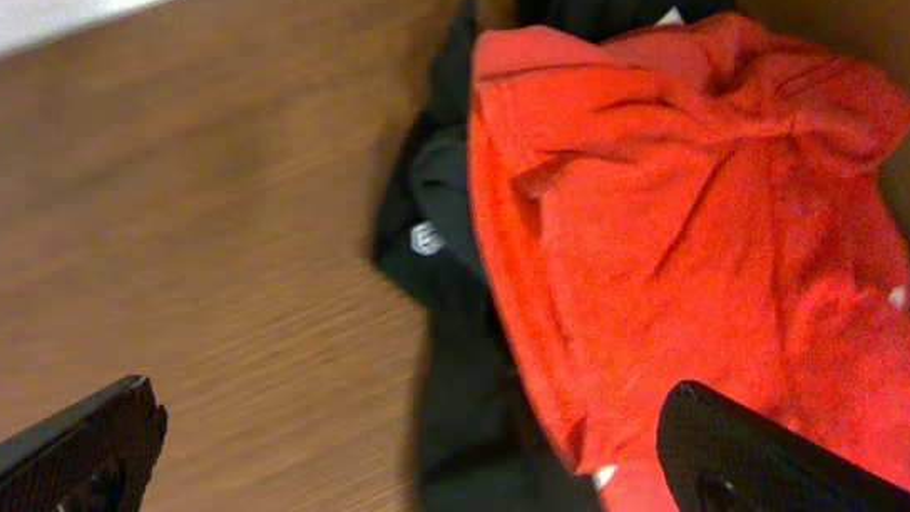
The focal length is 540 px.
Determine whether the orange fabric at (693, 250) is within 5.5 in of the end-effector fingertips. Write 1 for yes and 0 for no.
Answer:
0
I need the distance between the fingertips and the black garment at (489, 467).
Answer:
7.4 in
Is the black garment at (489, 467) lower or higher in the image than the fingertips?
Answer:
lower
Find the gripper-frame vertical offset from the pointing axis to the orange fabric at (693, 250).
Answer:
down: 2.1 in
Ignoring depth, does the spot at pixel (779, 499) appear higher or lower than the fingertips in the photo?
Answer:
lower
